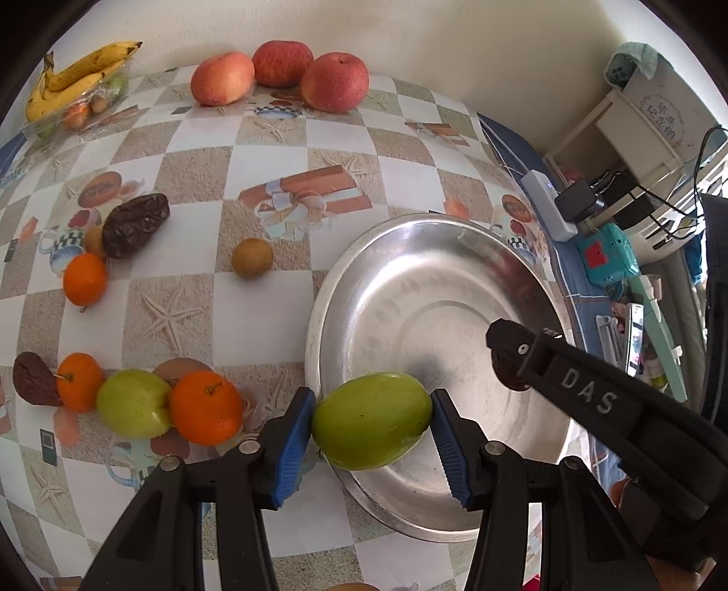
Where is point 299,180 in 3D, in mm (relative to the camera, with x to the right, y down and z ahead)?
(-54, -109, 195)

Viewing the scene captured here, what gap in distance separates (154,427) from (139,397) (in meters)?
0.016

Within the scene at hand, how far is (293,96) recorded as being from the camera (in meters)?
0.244

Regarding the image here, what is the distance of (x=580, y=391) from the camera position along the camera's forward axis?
55 millimetres

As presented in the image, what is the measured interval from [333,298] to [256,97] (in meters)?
0.277

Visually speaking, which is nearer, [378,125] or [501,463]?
[501,463]

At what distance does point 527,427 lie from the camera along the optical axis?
200 millimetres

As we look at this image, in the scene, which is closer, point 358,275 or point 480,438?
point 480,438

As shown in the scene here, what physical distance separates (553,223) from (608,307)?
177mm

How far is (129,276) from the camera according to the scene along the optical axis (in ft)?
0.442

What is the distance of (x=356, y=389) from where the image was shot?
100mm

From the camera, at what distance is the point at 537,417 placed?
202mm

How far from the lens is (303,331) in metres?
0.167

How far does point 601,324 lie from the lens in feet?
0.984

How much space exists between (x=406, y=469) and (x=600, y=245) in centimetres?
41.0

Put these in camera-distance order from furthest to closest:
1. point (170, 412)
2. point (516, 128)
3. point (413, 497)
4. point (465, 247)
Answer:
point (516, 128) → point (465, 247) → point (413, 497) → point (170, 412)

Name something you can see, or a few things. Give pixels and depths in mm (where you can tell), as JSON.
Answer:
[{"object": "green fruit", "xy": [371, 420], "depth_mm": 91}, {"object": "clear tray", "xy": [54, 121]}, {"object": "steel bowl", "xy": [409, 254], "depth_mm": 198}]

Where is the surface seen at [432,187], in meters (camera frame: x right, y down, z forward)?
(0.061, -0.126, 0.241)
